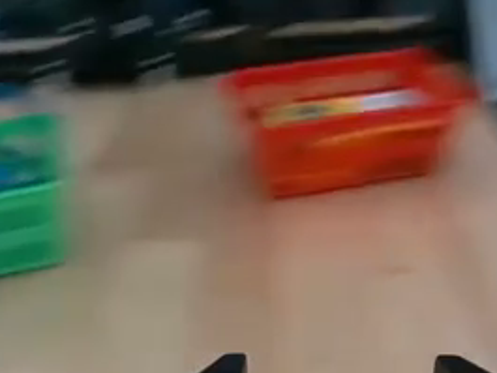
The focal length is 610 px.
Does the red basket near (355, 149) surpass 88 millimetres in width? Return a boolean.
true
